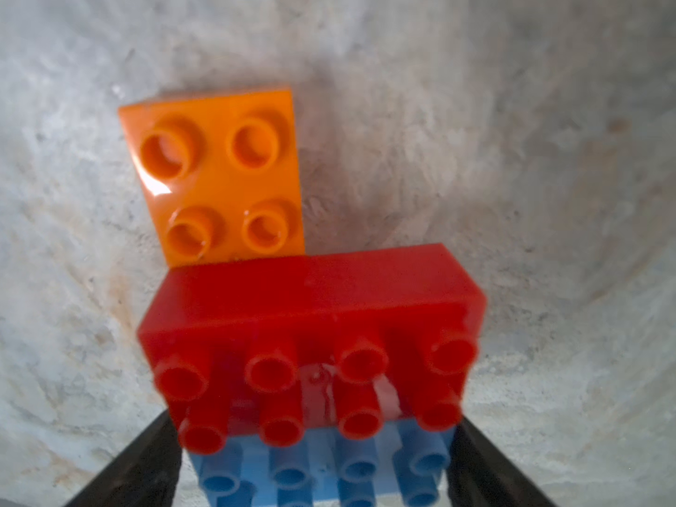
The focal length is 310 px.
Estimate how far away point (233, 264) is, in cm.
7.5
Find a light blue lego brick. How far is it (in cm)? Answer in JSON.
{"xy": [413, 470], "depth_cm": 7.9}
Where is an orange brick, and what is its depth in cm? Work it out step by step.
Location: (214, 148)
Opposite edges: (142, 186), (298, 171)
Apparent size = sqrt((298 - 142)**2 + (186 - 171)**2) = 157 px
Physical size ~ 3.3 cm
Depth = focal length * physical size / apparent size = 310 * 3.3 / 157 = 6.5 cm
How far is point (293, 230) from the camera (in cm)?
7.3
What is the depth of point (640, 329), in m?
0.12
